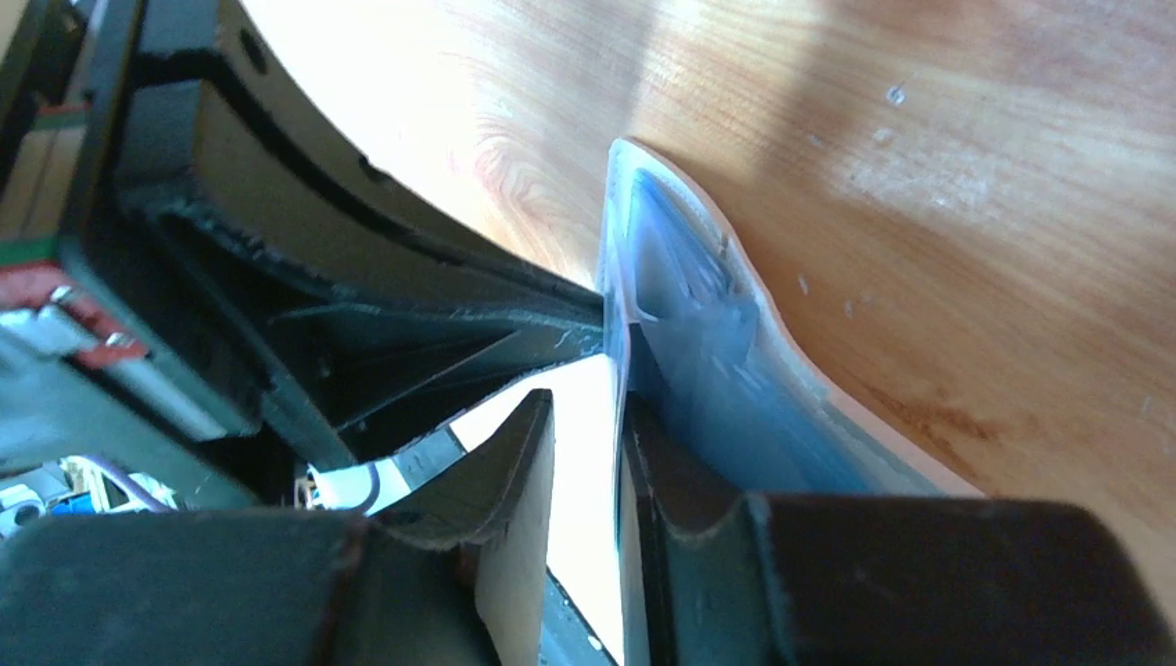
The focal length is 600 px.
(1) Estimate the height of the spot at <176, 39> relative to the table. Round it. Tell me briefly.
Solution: Its height is 9 cm.
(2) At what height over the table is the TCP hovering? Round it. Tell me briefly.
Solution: The drop is 4 cm.
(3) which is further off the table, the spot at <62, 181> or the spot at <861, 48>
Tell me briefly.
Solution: It's the spot at <62, 181>.
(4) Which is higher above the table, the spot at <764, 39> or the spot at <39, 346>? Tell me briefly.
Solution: The spot at <39, 346> is higher.
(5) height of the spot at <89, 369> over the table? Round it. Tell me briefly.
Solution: It's 12 cm up.
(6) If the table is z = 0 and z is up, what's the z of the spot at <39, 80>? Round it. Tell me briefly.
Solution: It's 11 cm up.
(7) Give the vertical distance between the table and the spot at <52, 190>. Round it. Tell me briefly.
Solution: It's 11 cm up.
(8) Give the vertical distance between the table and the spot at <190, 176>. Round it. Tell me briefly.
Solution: It's 10 cm up.
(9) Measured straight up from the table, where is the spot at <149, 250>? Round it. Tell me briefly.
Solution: Its height is 11 cm.
